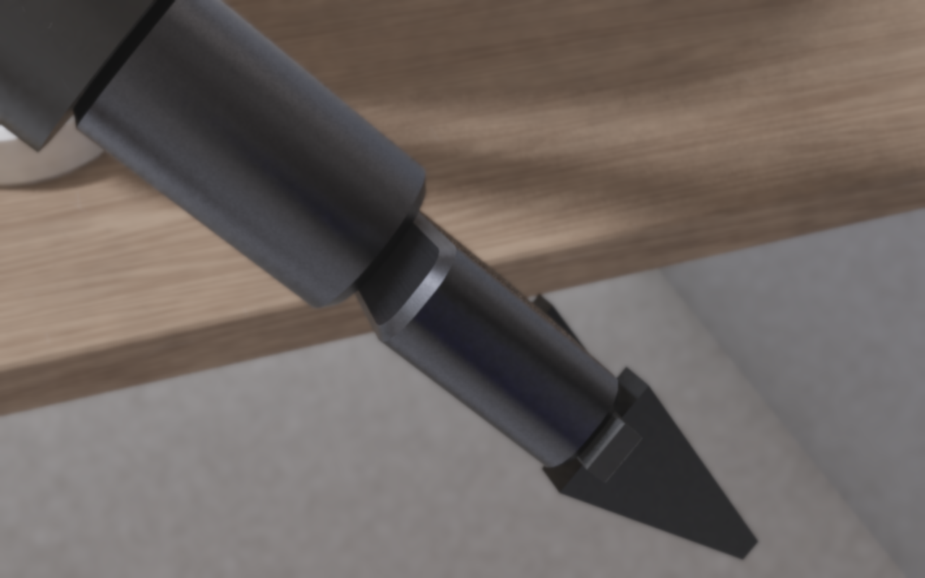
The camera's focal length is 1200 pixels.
Relative to the camera, the spot at <2, 142> sits at a depth of 64.6 cm.
The nearer to the camera, of the spot at <670, 532> and the spot at <44, 68>, is the spot at <44, 68>.
The depth at the spot at <376, 296> is 25.4 cm.
